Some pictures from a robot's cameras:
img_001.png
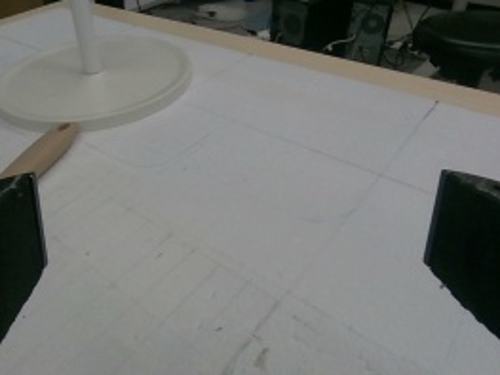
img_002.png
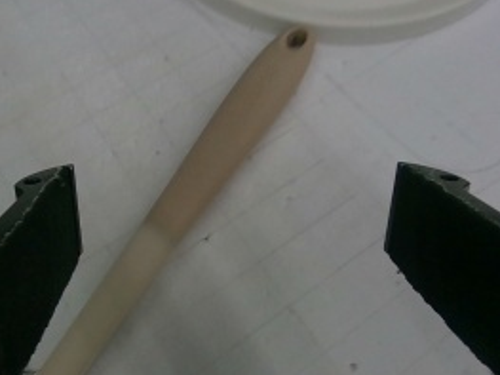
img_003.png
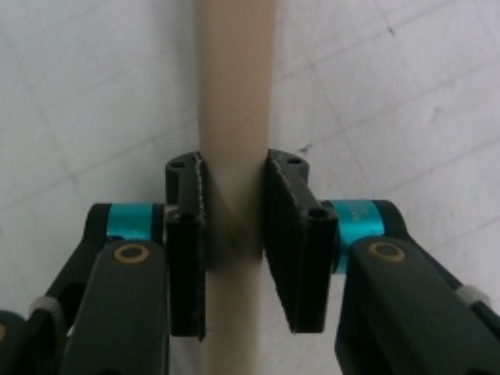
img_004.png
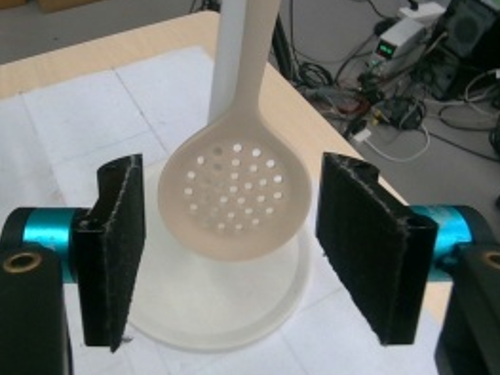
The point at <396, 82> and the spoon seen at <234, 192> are 150.7 cm apart.
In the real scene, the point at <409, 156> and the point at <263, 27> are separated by 136.8 cm, point to point.
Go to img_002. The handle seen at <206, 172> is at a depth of 16.5 cm.
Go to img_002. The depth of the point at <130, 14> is 20.8 cm.
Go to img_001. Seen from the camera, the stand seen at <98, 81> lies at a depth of 39.4 cm.
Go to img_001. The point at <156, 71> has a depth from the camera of 41.3 cm.
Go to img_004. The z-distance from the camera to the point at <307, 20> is 189.1 cm.
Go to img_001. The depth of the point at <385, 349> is 20.1 cm.
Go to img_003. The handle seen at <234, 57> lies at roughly 8.3 cm from the camera.
